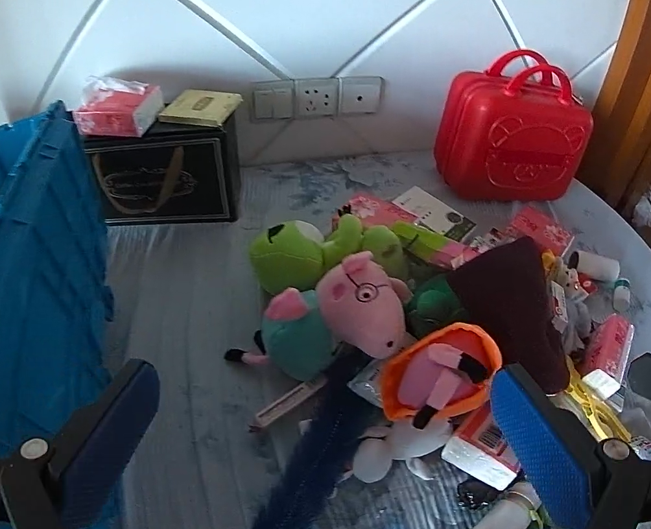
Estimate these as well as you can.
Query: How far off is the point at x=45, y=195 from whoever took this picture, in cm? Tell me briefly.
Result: Close to 28.9 cm.
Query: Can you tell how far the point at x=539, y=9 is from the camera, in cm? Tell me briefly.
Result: Roughly 61.6 cm from the viewpoint.
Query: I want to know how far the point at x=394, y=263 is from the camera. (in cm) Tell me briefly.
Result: Approximately 49.1 cm.
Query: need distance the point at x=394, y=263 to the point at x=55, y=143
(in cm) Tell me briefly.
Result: approx 41.2 cm
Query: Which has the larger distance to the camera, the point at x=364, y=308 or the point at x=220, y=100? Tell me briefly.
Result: The point at x=220, y=100 is further.
